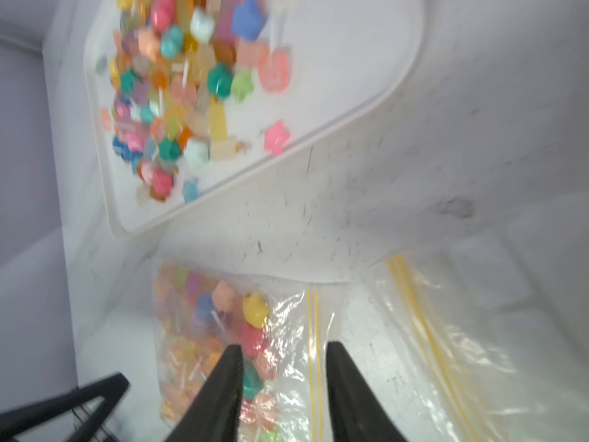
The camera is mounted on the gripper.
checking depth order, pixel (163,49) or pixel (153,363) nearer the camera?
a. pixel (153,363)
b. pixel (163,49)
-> b
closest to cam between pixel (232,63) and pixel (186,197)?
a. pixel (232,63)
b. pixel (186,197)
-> a
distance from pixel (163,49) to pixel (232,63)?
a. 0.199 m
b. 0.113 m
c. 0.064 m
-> c
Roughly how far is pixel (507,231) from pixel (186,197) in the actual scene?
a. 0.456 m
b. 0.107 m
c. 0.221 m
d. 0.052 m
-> c
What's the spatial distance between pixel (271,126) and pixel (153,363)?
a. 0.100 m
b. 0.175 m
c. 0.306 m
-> c
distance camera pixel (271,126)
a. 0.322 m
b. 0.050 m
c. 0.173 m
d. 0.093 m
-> c
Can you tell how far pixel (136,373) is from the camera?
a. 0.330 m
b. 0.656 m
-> a
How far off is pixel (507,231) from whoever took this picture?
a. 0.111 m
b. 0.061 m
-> a
